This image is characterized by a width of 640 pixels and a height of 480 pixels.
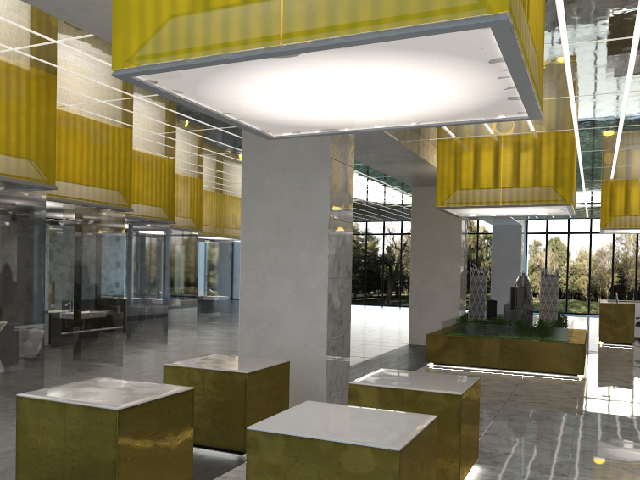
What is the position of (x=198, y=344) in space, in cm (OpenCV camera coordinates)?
(-385, 335, 2283)

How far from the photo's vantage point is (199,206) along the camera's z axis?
2761cm

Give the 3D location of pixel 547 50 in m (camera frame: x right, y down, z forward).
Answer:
(3.34, -2.85, 12.13)

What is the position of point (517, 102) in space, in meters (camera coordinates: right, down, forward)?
(1.83, -1.30, 7.55)

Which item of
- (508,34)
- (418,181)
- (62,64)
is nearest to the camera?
(508,34)

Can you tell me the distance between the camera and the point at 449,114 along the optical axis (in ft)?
26.3

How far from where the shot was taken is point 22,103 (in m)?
11.7

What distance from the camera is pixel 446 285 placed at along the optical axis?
25490 millimetres

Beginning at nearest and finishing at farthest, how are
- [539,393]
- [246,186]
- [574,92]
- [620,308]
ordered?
[246,186], [574,92], [539,393], [620,308]

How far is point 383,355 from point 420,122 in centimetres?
1435

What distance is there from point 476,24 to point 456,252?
20.7 meters

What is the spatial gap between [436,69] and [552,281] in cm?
1650

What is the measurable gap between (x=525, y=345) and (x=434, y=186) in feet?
26.0

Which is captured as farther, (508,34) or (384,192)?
(384,192)

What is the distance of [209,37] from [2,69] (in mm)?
7047

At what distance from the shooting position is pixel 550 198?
62.2 ft

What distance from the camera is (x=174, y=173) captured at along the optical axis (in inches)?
893

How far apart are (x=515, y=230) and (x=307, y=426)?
4219cm

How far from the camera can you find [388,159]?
766 inches

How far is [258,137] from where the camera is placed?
1283cm

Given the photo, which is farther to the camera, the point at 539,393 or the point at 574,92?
the point at 539,393

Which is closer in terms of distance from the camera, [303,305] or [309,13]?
[309,13]

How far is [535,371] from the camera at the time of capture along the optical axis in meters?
19.2
